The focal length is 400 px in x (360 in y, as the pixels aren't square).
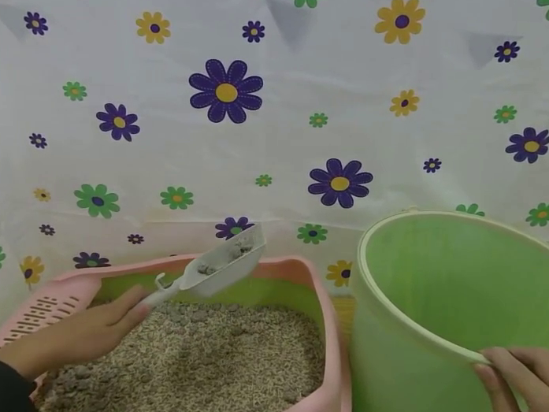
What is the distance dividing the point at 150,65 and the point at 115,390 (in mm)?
495

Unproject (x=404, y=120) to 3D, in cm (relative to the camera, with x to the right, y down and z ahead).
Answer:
(18.2, -13.3, 55.4)

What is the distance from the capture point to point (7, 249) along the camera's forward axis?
25.33 inches

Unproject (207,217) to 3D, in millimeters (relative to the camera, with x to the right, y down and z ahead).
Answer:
(-110, 21, 671)

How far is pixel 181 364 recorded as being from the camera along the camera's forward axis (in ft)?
2.052

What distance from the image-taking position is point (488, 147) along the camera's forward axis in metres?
0.573

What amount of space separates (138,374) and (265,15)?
0.573 meters

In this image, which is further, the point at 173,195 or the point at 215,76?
the point at 173,195

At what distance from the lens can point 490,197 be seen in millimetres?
627

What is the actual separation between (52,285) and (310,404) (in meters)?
0.435

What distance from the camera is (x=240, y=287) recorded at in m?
0.685

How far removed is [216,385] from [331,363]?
205 mm

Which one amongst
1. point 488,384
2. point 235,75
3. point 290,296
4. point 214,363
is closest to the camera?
point 488,384

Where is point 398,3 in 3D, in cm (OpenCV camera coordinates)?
(14.5, -26.4, 45.9)

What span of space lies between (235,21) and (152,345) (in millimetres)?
539

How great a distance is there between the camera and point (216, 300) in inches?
27.92

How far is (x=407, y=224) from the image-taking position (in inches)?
22.17

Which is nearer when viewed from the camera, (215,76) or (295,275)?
(215,76)

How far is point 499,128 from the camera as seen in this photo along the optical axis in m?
0.558

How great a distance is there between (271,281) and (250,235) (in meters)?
0.187

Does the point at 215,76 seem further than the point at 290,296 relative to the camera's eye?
No

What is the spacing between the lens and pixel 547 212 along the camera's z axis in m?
0.634

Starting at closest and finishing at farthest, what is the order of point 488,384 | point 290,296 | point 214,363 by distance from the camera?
point 488,384 → point 214,363 → point 290,296
